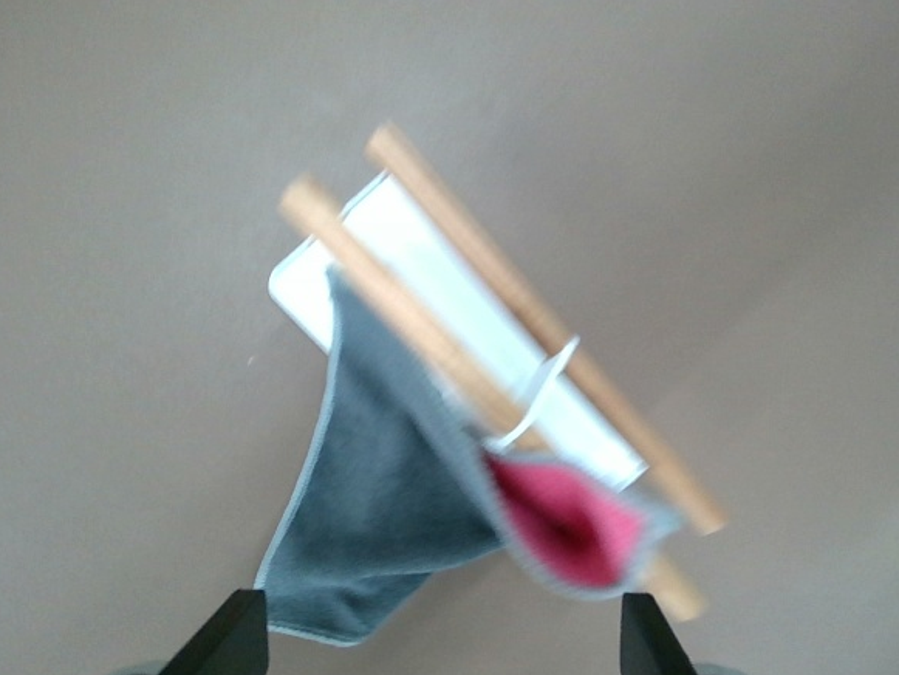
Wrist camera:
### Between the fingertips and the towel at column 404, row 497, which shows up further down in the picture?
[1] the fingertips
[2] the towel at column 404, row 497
[1] the fingertips

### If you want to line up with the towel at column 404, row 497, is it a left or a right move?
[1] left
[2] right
[1] left

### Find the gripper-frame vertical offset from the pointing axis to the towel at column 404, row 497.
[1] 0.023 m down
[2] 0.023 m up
[1] 0.023 m down

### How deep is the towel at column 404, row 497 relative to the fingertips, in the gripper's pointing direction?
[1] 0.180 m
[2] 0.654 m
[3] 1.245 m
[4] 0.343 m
[1] 0.180 m

